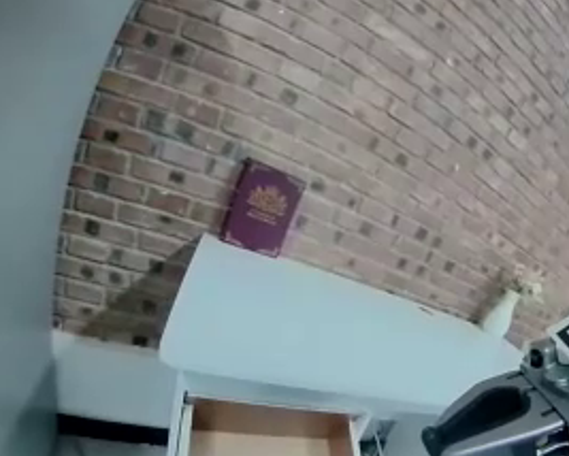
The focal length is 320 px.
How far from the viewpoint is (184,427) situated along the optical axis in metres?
0.41

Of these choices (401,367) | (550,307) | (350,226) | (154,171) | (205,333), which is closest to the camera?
(205,333)

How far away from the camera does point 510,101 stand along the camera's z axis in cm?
94.4

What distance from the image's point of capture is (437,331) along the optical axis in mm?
832

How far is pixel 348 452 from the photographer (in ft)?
1.48

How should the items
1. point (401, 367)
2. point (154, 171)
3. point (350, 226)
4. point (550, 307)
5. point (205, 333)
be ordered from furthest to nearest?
point (550, 307) > point (350, 226) > point (154, 171) > point (401, 367) > point (205, 333)

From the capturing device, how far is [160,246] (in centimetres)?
88.8

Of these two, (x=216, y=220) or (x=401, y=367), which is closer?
(x=401, y=367)

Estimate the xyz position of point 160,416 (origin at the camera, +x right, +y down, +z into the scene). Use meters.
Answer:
(-0.425, 0.549, 0.927)

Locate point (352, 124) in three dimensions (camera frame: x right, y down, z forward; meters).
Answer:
(0.170, -0.284, 0.900)

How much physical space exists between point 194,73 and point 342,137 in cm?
39.3

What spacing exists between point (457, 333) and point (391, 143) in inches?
24.73

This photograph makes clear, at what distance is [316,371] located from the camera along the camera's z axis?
1.362 feet

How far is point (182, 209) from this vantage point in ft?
2.89

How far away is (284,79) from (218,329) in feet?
2.15

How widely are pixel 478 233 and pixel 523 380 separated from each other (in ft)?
3.19

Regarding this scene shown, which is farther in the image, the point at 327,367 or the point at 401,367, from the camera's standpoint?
the point at 401,367

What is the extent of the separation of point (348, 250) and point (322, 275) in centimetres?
12.2

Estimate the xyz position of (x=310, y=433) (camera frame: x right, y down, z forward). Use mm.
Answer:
(28, 380, 531)

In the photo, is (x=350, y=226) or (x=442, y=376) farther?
(x=350, y=226)

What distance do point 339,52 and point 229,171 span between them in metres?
0.41

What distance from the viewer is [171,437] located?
414 mm

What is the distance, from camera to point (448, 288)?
1.07m
